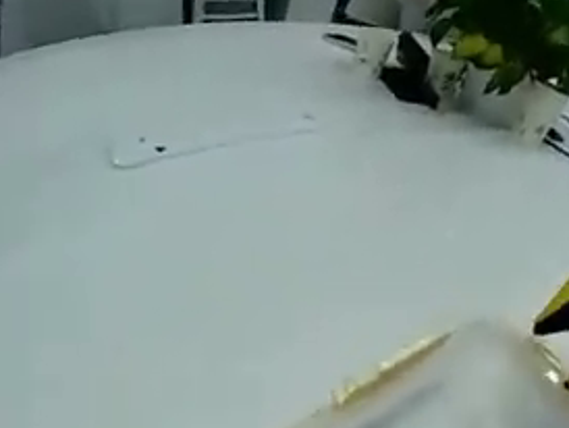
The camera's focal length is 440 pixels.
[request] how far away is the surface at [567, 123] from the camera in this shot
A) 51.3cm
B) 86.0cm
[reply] B) 86.0cm
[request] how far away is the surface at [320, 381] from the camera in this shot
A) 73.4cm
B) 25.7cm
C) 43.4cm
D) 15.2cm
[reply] B) 25.7cm
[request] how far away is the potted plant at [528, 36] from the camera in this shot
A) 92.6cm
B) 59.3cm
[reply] B) 59.3cm
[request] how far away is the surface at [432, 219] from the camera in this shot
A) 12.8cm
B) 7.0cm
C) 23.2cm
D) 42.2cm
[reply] D) 42.2cm
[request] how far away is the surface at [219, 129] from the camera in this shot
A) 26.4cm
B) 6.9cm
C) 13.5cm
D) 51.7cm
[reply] D) 51.7cm
